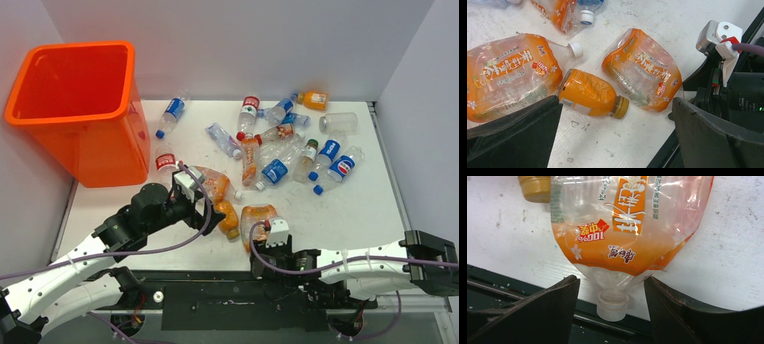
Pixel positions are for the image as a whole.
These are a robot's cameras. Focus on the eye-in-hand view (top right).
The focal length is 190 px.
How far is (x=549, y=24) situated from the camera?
0.390 m

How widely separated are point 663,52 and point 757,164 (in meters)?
0.325

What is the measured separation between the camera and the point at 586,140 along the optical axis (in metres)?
0.335

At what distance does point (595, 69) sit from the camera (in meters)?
0.379

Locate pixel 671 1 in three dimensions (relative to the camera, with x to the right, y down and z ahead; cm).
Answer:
(14.2, -20.8, 46.8)

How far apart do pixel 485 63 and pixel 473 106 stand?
6.4cm

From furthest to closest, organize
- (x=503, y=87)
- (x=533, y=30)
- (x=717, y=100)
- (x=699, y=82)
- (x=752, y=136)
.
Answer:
1. (x=533, y=30)
2. (x=699, y=82)
3. (x=503, y=87)
4. (x=717, y=100)
5. (x=752, y=136)

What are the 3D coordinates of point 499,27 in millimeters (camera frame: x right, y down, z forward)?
(-227, -112, 371)

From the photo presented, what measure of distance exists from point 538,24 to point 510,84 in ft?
0.525

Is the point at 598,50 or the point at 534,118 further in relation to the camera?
the point at 598,50

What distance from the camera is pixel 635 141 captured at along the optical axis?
349mm

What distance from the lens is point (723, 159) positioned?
72 millimetres

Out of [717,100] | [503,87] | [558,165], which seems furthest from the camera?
[558,165]

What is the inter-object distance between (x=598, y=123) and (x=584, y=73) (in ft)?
0.317

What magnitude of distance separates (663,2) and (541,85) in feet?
1.160

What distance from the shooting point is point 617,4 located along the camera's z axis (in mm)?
435

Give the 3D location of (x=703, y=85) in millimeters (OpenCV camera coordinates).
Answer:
(162, 2, 341)

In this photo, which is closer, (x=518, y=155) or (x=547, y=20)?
(x=518, y=155)

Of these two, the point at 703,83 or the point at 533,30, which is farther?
the point at 533,30

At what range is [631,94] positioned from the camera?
0.329 meters

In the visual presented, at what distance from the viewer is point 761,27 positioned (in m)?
0.496

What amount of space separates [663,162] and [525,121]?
30.9 cm

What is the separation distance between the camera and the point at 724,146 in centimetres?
7.1
